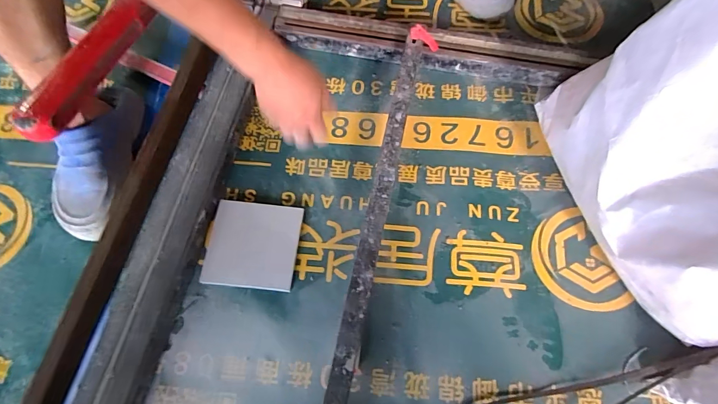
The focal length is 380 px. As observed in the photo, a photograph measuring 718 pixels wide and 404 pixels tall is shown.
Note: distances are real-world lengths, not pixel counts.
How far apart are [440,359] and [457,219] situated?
0.693 ft

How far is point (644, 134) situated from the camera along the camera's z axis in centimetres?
44.4

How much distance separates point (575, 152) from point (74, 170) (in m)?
0.745

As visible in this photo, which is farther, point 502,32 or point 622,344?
point 502,32

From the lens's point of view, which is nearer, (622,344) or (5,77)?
(622,344)

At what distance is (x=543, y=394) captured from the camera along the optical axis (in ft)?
1.709

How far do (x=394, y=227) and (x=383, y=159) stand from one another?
111mm

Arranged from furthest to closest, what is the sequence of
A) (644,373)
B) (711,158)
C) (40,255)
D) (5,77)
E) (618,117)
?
(5,77) > (40,255) > (644,373) > (618,117) > (711,158)

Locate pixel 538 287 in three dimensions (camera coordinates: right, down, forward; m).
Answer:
(0.271, 0.128, 0.571)

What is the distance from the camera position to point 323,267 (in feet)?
1.943

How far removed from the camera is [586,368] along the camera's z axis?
53.2 cm

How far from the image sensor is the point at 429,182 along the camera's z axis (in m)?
0.635

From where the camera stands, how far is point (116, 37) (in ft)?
1.287

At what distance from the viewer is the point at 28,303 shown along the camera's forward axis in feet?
1.909

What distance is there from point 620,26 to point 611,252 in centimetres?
46.1

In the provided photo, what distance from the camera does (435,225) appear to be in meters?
0.610

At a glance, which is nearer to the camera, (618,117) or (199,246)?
(618,117)

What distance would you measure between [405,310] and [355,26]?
50.7 cm

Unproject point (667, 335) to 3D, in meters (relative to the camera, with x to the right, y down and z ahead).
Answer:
(0.446, 0.193, 0.547)

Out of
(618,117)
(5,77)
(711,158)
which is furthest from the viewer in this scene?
(5,77)

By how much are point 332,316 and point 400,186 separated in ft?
0.768

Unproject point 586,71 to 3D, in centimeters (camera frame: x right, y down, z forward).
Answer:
(34.3, -19.7, 57.2)

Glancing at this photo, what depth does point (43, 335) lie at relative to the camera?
1.835ft
